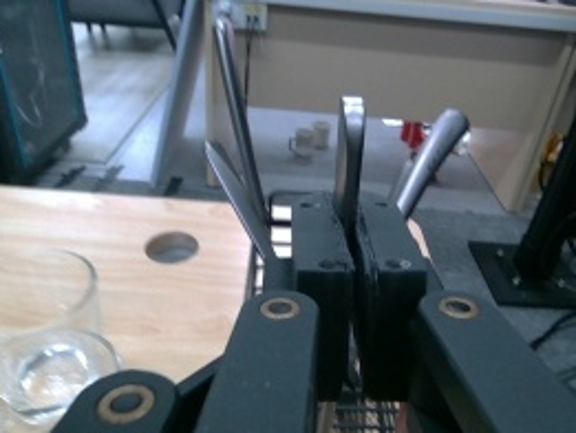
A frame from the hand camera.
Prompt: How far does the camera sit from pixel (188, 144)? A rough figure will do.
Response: 2.1 meters

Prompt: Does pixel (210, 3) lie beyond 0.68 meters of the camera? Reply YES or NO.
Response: YES

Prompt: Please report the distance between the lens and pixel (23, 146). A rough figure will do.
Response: 1.6 meters

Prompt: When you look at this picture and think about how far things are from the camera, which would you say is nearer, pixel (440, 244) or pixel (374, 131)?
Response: Pixel (440, 244)

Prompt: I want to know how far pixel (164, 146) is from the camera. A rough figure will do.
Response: 1.7 meters

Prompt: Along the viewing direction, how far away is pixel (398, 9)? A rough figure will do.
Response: 1.4 meters

